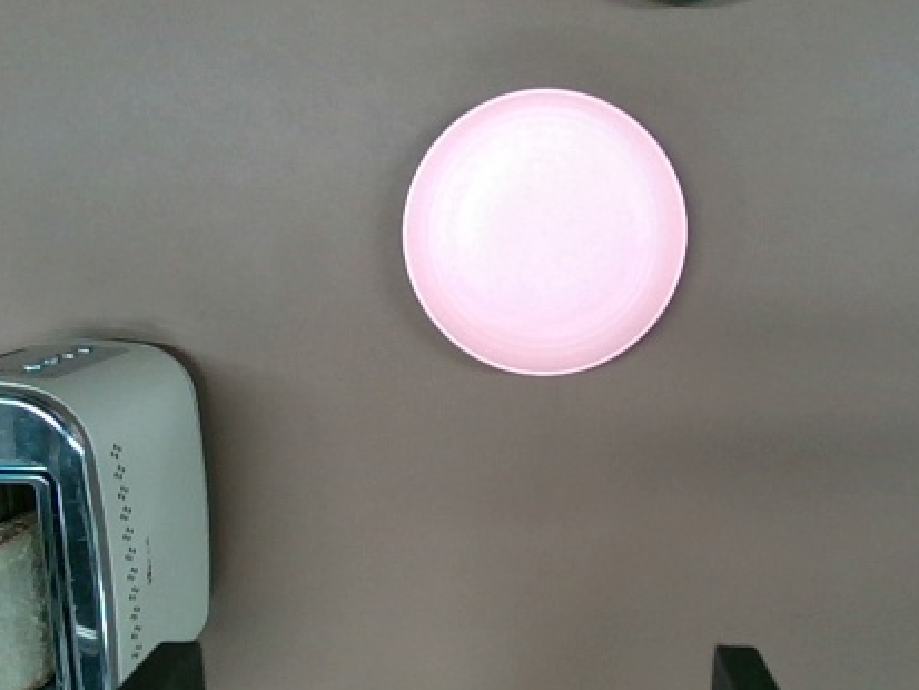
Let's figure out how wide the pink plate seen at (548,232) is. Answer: About 20.1 centimeters, judging by the image.
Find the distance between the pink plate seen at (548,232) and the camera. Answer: Maybe 62.5 centimeters.
